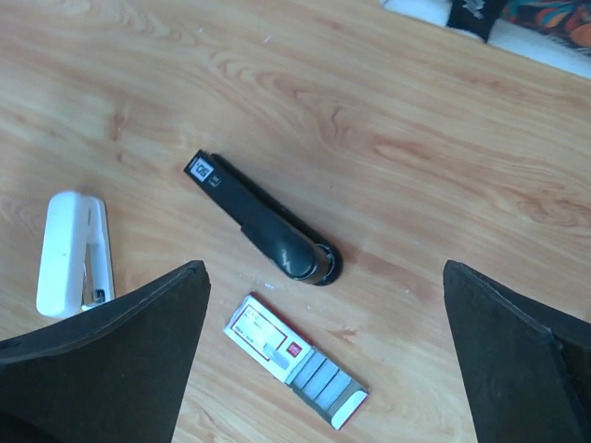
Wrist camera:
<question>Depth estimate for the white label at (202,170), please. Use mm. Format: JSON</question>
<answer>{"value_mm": 318}</answer>
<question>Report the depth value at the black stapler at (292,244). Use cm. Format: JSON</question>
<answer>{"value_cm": 27}</answer>
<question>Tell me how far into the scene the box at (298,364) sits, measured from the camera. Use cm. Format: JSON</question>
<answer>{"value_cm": 32}</answer>
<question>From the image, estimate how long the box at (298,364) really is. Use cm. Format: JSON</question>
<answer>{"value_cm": 12}</answer>
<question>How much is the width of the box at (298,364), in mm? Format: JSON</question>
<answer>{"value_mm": 38}</answer>
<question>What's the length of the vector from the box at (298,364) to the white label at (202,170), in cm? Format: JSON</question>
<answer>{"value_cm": 17}</answer>
